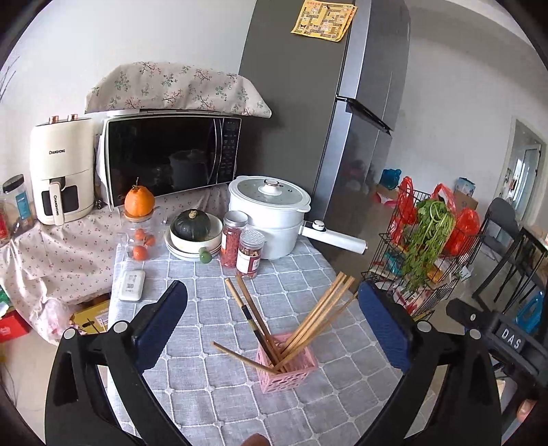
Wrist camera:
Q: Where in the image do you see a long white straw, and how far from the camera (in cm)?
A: The camera can't see the long white straw from here.
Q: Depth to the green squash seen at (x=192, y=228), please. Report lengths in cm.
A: 52.0 cm.
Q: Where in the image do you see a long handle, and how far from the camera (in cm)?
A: (x=334, y=236), 59.4 cm
